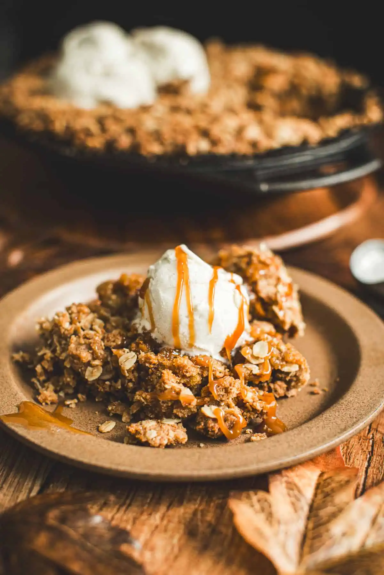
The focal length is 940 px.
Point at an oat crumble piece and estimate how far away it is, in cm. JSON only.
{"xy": [266, 286], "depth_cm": 47.9}
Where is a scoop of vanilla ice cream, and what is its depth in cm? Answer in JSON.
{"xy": [199, 302], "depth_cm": 44.4}
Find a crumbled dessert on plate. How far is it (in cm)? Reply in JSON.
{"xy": [180, 346], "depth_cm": 44.5}
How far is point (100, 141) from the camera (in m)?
0.60
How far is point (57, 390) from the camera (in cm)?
45.1
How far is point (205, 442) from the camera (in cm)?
42.1
